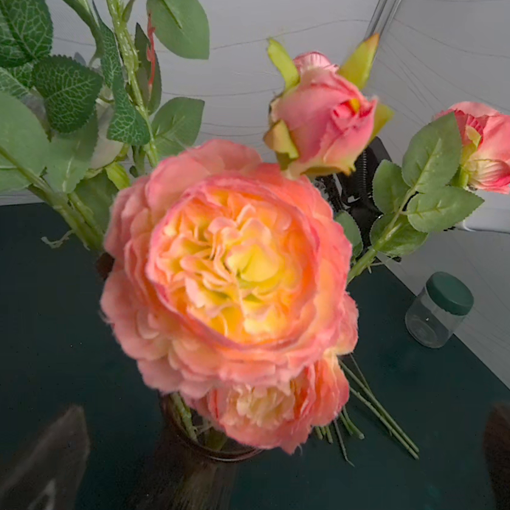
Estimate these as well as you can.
Q: Pushing the vase leftward: does that bring it nearer the image centre?
[A] no
[B] yes
A: A
Q: If the arm picks up objects in order from the left of the image to the right, which does it grab first, the green-lidded jar or the coral bloom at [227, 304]?
[A] the green-lidded jar
[B] the coral bloom
A: B
Q: With only the camera's flash lighting them and equally reflective surfaces, which should I tell someone will look dimmer, the vase or the coral bloom?
[A] the vase
[B] the coral bloom
A: A
Q: For an arm entering from the right edge of the camera's view, which of the vase or the green-lidded jar is first in line?
[A] the vase
[B] the green-lidded jar
A: B
Q: If you crop this photo a little at a time from the bottom edge, which of the coral bloom or the vase gets cut off first?
[A] the vase
[B] the coral bloom
A: A
Q: If you cropped rows off the bottom of the photo one at a time, which of the green-lidded jar or the vase would disappear first?
[A] the vase
[B] the green-lidded jar
A: A
